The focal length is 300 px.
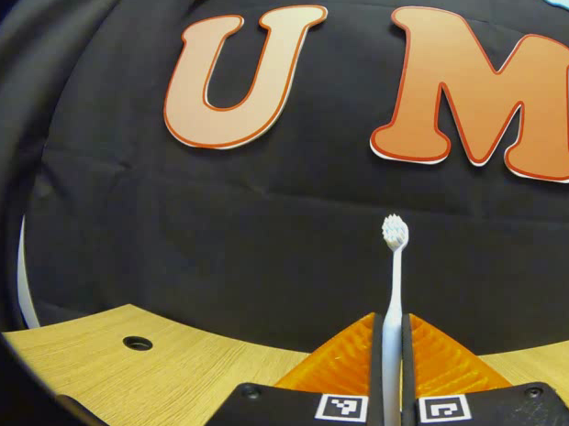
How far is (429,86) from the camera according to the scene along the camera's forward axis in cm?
38.4

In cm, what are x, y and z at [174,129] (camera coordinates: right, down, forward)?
(-22.5, -16.9, 52.7)

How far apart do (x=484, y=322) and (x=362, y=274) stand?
9.83 inches

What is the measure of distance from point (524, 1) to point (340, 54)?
489 millimetres

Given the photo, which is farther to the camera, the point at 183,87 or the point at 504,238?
the point at 183,87

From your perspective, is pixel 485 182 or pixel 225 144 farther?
pixel 225 144

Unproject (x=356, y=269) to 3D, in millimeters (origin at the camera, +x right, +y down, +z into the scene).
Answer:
(110, 104, 451)

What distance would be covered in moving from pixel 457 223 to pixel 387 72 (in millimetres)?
309

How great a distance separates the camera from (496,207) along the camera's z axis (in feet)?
1.262

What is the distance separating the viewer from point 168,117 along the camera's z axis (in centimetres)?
53.2

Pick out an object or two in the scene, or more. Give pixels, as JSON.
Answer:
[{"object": "toothbrush", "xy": [394, 289]}]

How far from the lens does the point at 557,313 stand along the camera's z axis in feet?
1.192

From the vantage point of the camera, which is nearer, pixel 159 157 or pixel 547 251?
pixel 547 251

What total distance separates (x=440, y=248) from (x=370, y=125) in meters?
0.251

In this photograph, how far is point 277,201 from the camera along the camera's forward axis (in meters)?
0.474

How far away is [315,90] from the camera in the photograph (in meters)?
0.442

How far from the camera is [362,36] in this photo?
41.4 cm

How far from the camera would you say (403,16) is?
0.386 metres
